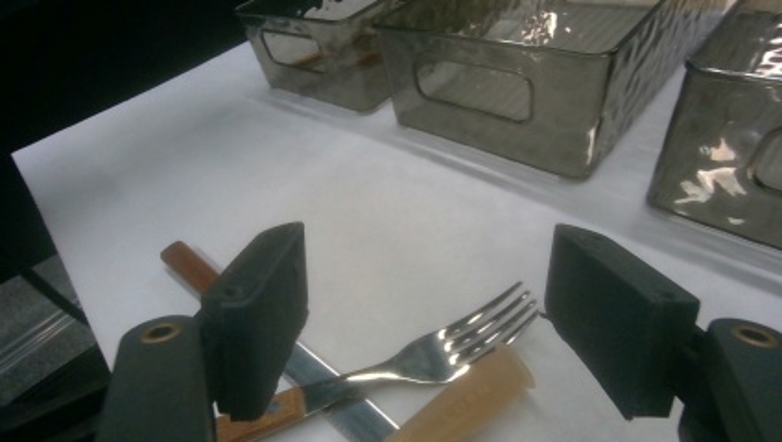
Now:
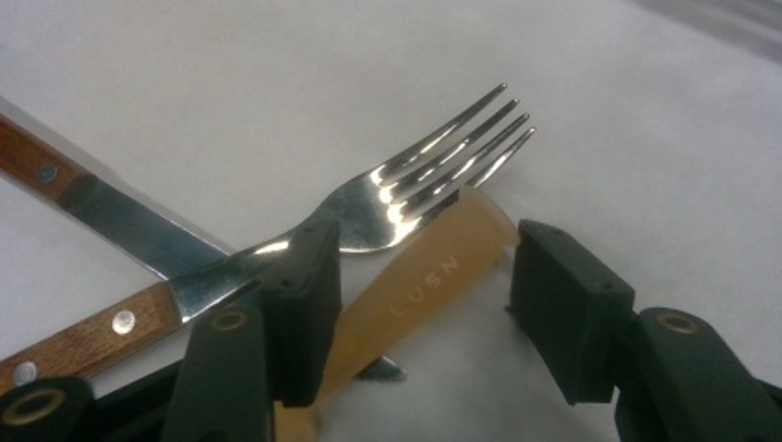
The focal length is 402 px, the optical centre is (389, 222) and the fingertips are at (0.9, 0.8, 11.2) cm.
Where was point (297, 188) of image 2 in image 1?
[389, 338]
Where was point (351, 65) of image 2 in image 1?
[430, 265]
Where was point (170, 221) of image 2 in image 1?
[307, 352]
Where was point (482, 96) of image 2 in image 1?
[507, 288]
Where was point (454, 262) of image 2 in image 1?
[486, 389]
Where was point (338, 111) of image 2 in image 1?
[419, 292]
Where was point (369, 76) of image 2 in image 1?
[440, 272]
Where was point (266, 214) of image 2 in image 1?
[367, 352]
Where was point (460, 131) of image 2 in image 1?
[491, 312]
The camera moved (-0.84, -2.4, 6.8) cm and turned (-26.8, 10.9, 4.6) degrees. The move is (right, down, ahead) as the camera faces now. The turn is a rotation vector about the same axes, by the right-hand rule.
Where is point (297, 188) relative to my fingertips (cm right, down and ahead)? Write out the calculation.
In image 1: (389, 338)
Lens distortion: small
Corrected for the turn = (389, 338) rotated by (26.8, -10.9, -4.6) degrees = (313, 149)
Parallax in y = 149 − 188 = -39 px
Pixels from centre = 149 − 222 = -73 px
Depth = (focal length × move down − pixels from centre × move ahead) ÷ parallax = (402 × (-2.4) − (-73) × 6.8) ÷ (-39) = (-964.8 − (-496.4)) ÷ (-39) = -468.4 ÷ (-39) = 12.0 cm
Right of the camera = (x − centre x) × depth ÷ focal length = (297 − 389) × 12.0 ÷ 402 = -2.7 cm
Down from the camera = (y − centre y) × depth ÷ focal length = (188 − 222) × 12.0 ÷ 402 = -1.0 cm
From the fingertips = (right, down, depth) − fingertips = (-2.7, -1.0, 12.0) − (0.9, 0.8, 11.2) = (-3.6, -1.8, 0.8) cm
Would closing now pinch that exact spot? maybe
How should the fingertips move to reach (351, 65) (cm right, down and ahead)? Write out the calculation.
In image 1: (430, 265)
Lens distortion: small
Corrected for the turn = (430, 265) rotated by (26.8, -10.9, -4.6) degrees = (348, 69)
Parallax in y = 69 − 65 = 4 px, too small to triangulate
Depth ≈ 13.3 cm
Right of the camera = (x − centre x) × depth ÷ focal length = (351 − 389) × 13.3 ÷ 402 = -1.3 cm
Down from the camera = (y − centre y) × depth ÷ focal length = (65 − 222) × 13.3 ÷ 402 = -5.2 cm
From the fingertips = (right, down, depth) − fingertips = (-1.3, -5.2, 13.3) − (0.9, 0.8, 11.2) = (-2.2, -6.0, 2.1) cm
Would closing now pinch that exact spot? no
